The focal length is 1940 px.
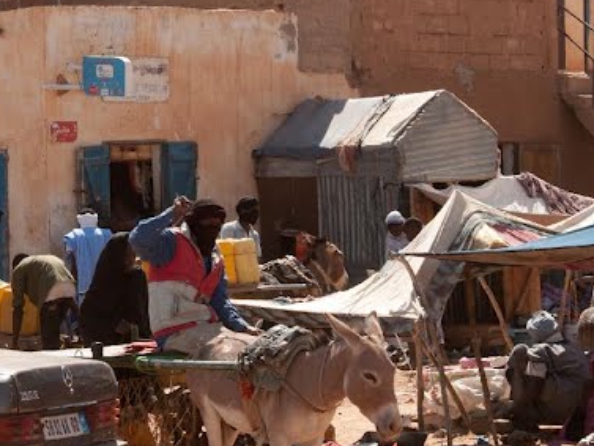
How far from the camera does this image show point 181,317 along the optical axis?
38.0ft

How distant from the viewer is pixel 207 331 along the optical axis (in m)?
11.6

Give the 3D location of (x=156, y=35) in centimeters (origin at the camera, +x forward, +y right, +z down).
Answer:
(2236, -162, -217)

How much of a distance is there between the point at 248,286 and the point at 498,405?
3.84 metres

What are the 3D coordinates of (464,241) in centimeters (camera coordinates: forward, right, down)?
(1549, 131, 15)

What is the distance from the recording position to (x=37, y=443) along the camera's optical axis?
31.4 ft

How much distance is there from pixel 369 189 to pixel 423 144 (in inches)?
32.0

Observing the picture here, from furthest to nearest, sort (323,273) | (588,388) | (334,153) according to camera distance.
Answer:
(334,153) > (323,273) > (588,388)

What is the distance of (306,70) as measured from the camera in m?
24.4

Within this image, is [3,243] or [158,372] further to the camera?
[3,243]

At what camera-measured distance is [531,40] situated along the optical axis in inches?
1080

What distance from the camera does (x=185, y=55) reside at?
74.3 feet

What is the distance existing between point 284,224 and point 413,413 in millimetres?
7475

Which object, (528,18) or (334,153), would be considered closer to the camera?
(334,153)

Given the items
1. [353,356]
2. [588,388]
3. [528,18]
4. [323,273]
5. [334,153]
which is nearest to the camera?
[353,356]

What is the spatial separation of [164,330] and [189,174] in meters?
11.3

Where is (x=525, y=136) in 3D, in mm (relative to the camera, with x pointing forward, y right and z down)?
(27520, 3181, -1214)

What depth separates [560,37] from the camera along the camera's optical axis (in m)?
27.9

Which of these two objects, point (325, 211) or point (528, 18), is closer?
point (325, 211)

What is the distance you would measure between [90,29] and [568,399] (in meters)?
9.30

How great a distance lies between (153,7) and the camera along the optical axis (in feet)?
75.4

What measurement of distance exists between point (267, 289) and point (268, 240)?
20.9 feet

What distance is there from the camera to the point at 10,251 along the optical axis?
71.3ft
